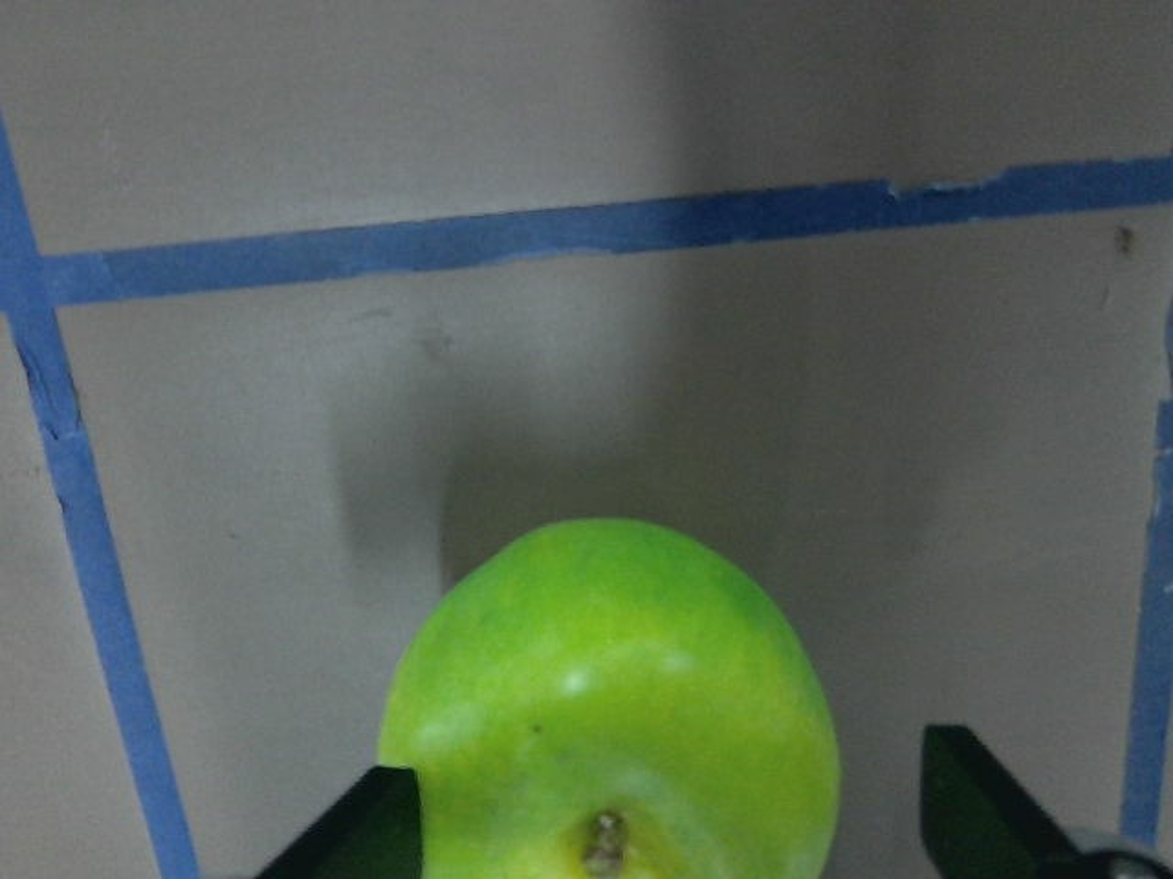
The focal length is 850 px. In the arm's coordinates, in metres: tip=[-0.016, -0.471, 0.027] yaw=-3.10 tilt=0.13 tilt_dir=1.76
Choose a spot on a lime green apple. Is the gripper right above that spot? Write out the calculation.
Lime green apple: at (614, 704)
Where the gripper would land: (657, 747)
Error right in the picture ≈ -0.008 m
Error up in the picture ≈ 0.023 m
Picture right, in the arm's axes = (cos(yaw), sin(yaw)) = (cos(-3.10), sin(-3.10)) = (-0.999, -0.042)
Picture up, in the arm's axes = (-sin(yaw), cos(yaw)) = (0.042, -0.999)
Move = error right · picture right + error up · picture up = -0.008 · (-0.999, -0.042) + 0.023 · (0.042, -0.999) = (0.009, -0.023) m
New position = tip + move = (-0.016, -0.471) + (0.009, -0.023) = (-0.007, -0.494) m
Length of the move = √(0.009² + (-0.023)²) = 0.025 m
Lined up (within 0.02 m)? 0.025 ≥ 0.02, so no
